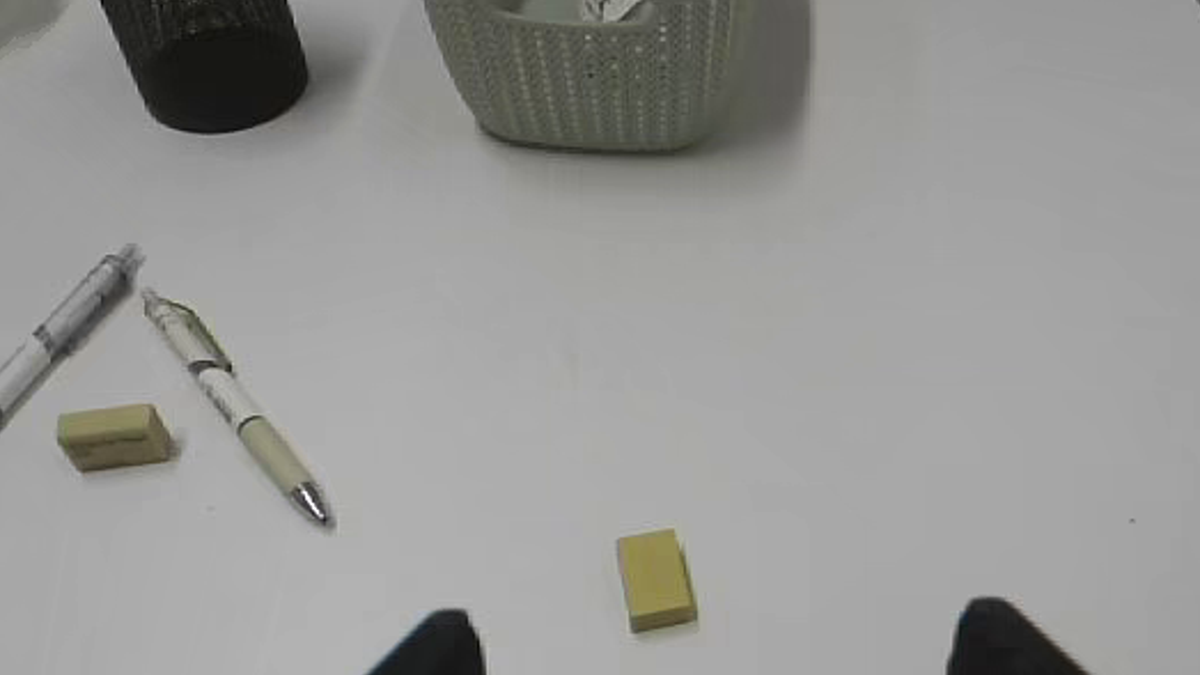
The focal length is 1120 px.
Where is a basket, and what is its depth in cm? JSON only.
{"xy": [549, 76], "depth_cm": 49.0}
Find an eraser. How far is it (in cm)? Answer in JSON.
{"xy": [650, 559], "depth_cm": 38.2}
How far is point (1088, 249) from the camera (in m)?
0.496
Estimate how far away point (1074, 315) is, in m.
0.470
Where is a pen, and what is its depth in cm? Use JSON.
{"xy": [191, 340], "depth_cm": 44.3}
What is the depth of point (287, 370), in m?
0.444
